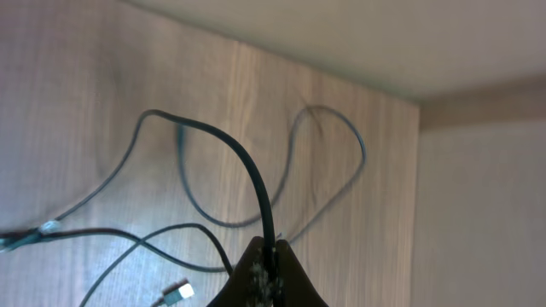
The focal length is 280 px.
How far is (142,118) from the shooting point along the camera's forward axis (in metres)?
0.311

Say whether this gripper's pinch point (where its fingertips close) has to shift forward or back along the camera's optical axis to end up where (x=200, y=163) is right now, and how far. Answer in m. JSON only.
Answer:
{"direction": "forward", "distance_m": 0.246}

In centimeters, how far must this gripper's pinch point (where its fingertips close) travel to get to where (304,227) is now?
33.3

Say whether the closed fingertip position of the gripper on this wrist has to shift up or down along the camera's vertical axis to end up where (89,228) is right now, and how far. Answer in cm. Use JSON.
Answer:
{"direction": "down", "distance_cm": 4.3}

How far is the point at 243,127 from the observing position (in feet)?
1.224

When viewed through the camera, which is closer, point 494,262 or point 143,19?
point 143,19

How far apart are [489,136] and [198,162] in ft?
1.574

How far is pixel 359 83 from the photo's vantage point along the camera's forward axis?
0.489 metres

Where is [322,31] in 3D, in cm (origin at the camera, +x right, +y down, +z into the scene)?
(6.2, -15.7, 35.5)

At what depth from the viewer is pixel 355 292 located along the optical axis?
464mm

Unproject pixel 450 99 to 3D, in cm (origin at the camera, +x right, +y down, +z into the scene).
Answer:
(34.3, -10.6, 53.2)

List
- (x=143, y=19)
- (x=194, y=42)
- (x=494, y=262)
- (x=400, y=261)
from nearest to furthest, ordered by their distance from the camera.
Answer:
(x=143, y=19) < (x=194, y=42) < (x=494, y=262) < (x=400, y=261)

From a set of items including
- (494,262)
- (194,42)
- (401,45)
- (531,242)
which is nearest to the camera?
(194,42)

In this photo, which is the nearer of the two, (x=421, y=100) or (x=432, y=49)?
(x=432, y=49)

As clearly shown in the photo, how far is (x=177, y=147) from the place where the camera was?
329mm

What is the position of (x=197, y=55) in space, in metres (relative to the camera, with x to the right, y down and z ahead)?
(-0.095, -0.123, 0.345)

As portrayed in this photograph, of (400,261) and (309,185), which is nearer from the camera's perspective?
(309,185)

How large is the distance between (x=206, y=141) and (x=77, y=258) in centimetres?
18.0

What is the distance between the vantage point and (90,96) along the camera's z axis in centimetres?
28.6

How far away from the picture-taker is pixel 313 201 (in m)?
0.427

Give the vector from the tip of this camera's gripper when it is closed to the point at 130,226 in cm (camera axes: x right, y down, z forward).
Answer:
(-15.5, 4.5, 20.5)

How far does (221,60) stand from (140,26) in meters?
0.099

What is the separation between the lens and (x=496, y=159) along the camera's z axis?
1.488 feet

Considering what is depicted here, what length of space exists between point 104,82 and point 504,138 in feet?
1.913

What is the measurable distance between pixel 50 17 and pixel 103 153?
143 mm

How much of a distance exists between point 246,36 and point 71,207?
0.943ft

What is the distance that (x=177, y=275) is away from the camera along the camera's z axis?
12.71 inches
